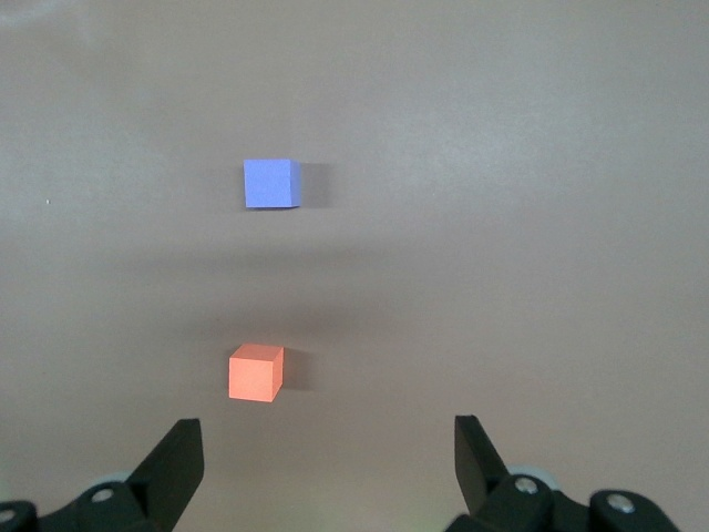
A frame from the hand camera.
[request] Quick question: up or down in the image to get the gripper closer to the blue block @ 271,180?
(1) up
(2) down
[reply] 1
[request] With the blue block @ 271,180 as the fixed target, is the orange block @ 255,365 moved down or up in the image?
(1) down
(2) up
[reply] 2
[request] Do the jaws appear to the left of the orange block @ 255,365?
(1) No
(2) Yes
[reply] 1
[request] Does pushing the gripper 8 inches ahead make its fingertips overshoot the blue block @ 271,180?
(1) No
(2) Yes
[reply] 1
